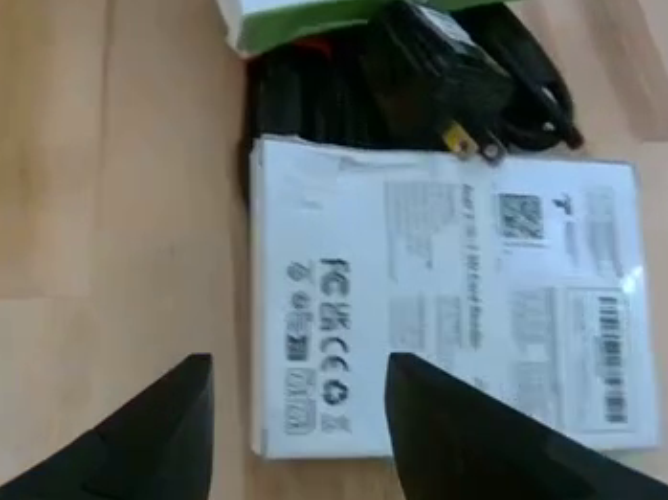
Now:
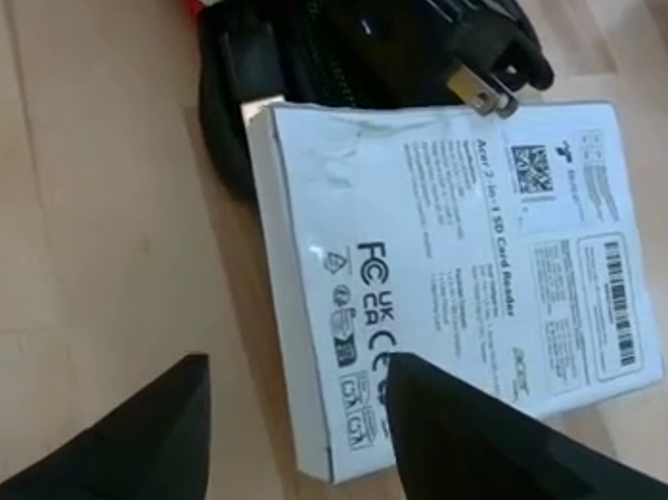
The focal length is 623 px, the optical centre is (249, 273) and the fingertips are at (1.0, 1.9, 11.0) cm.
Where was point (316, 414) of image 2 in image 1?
[261, 399]
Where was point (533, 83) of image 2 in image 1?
[566, 142]
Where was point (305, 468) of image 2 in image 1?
[254, 447]
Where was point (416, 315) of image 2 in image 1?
[372, 329]
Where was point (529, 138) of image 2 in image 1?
[523, 189]
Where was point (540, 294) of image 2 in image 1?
[514, 333]
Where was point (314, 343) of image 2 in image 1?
[264, 336]
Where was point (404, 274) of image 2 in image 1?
[365, 292]
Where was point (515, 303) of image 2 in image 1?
[483, 337]
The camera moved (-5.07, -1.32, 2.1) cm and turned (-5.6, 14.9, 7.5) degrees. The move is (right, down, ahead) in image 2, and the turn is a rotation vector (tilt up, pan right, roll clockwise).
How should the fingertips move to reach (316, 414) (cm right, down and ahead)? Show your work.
Match in image 1: (261, 399)
Lens distortion: small
Without the rotation = (261, 399) rotated by (5.6, -14.9, -7.5) degrees = (110, 347)
Parallax in x = 110 - 316 = -206 px
Pixels from centre = 110 - 249 = -139 px
Depth = (focal length * move right - pixels from centre * move ahead) / parallax = (623 * (-5.07) - (-139) * 2.1) / (-206) = (-3158.61 - (-291.9)) / (-206) = -2866.71 / (-206) = 13.9 cm
Right of the camera = (x - centre x) * depth / focal length = (316 - 249) * 13.9 / 623 = 1.5 cm
Down from the camera = (y - centre y) * depth / focal length = (414 - 273) * 13.9 / 623 = 3.1 cm
Offset = (right, down, depth) - fingertips = (1.5, 3.1, 13.9) - (1.0, 1.9, 11.0) = (0.5, 1.2, 2.9) cm
Between the fingers? no
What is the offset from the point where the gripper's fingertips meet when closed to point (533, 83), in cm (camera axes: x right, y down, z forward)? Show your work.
Match in image 1: (566, 142)
Lens distortion: small
Without the rotation = (566, 142) rotated by (5.6, -14.9, -7.5) degrees = (366, 63)
Parallax in x = 366 - 533 = -167 px
Pixels from centre = 366 - 249 = 117 px
Depth = (focal length * move right - pixels from centre * move ahead) / parallax = (623 * (-5.07) - 117 * 2.1) / (-167) = (-3158.61 - 245.7) / (-167) = -3404.31 / (-167) = 20.4 cm
Right of the camera = (x - centre x) * depth / focal length = (533 - 249) * 20.4 / 623 = 9.3 cm
Down from the camera = (y - centre y) * depth / focal length = (83 - 273) * 20.4 / 623 = -6.2 cm
Offset = (right, down, depth) - fingertips = (9.3, -6.2, 20.4) - (1.0, 1.9, 11.0) = (8.3, -8.1, 9.4) cm
Between the fingers? no
